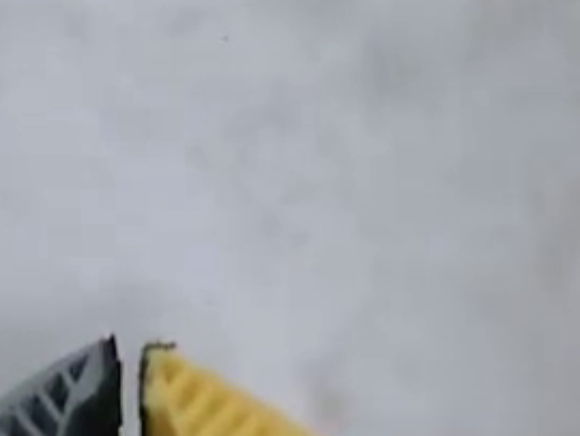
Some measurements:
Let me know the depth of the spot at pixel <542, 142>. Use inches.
Somewhere near 6.6 in.
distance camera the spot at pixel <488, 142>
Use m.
It's about 0.167 m away.
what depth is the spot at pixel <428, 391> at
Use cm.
Estimated at 15.9 cm.
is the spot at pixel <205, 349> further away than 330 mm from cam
Nope
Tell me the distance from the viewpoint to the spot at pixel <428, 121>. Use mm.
That's 168 mm.
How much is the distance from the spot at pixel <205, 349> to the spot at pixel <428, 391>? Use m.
I get 0.036 m.
